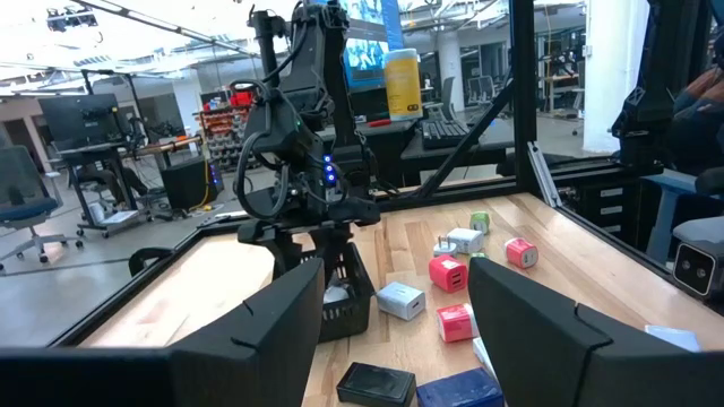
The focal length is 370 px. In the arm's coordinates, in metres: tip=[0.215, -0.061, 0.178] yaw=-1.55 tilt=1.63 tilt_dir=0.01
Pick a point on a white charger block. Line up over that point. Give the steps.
White charger block: pixel (401, 299)
Spot straight below the gripper: below the image
Offset right in the image ≈ 0.007 m
Offset up in the image ≈ 0.273 m
Image right, in the arm's axes = (cos(yaw), sin(yaw)) = (cos(-1.55), sin(-1.55)) = (0.021, -1.000)
Image up, in the arm's axes = (-sin(yaw), cos(yaw)) = (1.000, 0.021)
Move = offset right × image right + offset up × image up = 0.007 × (0.021, -1.000) + 0.273 × (1.000, 0.021) = (0.273, -0.001) m
Goal = tip + move = (0.215, -0.061) + (0.273, -0.001) = (0.488, -0.062) m
Distance to move = √(0.273² + (-0.001)²) = 0.273 m
Already lined up (within 0.02 m)? 0.273 ≥ 0.02, so no
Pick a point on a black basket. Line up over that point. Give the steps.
Black basket: pixel (345, 314)
Spot straight below the gripper: below the image
Offset right in the image ≈ -0.055 m
Offset up in the image ≈ 0.243 m
Image right, in the arm's axes = (cos(yaw), sin(yaw)) = (cos(-1.55), sin(-1.55)) = (0.021, -1.000)
Image up, in the arm's axes = (-sin(yaw), cos(yaw)) = (1.000, 0.021)
Move = offset right × image right + offset up × image up = -0.055 × (0.021, -1.000) + 0.243 × (1.000, 0.021) = (0.242, 0.060) m
Goal = tip + move = (0.215, -0.061) + (0.242, 0.060) = (0.457, -0.001) m
Distance to move = √(0.242² + 0.060²) = 0.249 m
Already lined up (within 0.02 m)? 0.249 ≥ 0.02, so no
